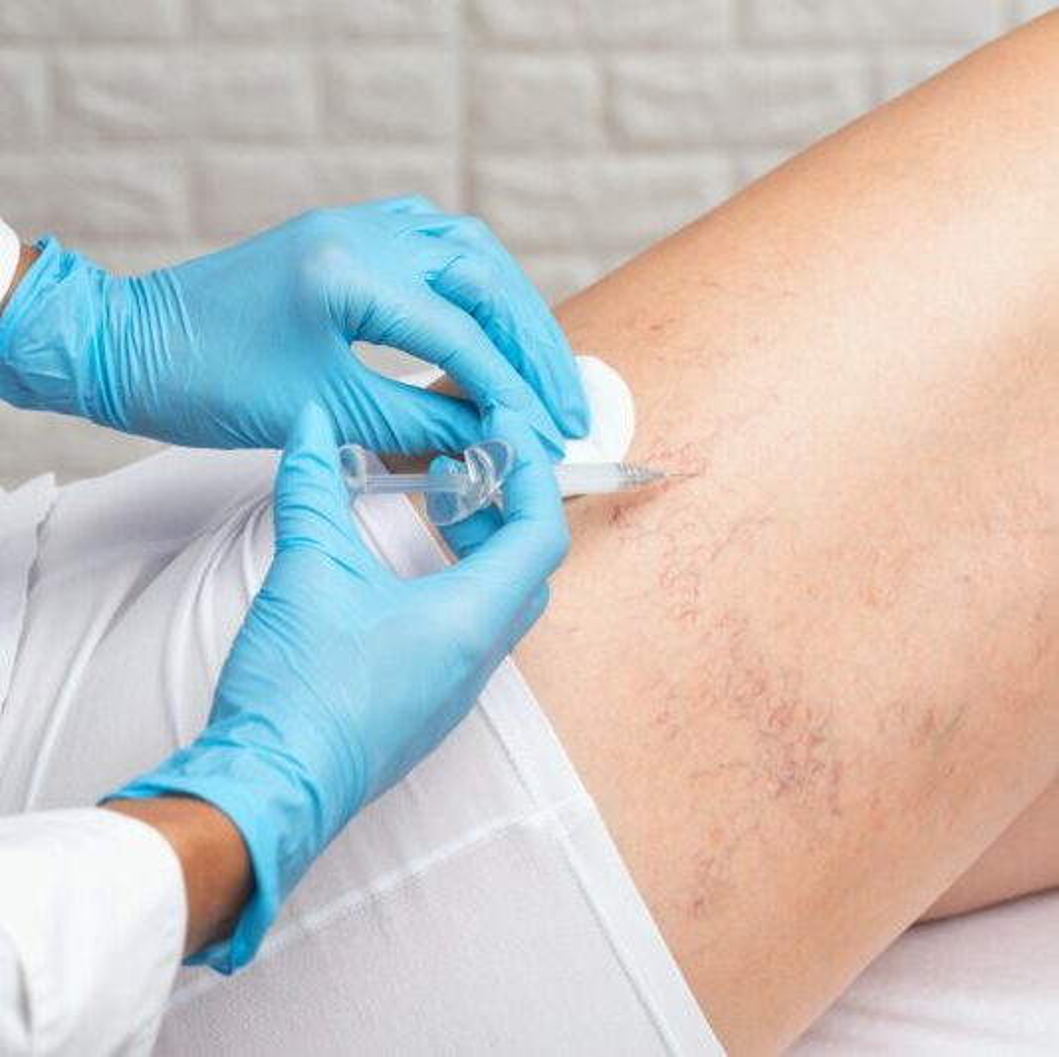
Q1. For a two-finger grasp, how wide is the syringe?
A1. 2.2 cm

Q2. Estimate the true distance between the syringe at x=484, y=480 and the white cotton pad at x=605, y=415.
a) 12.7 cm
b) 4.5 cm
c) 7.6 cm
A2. c

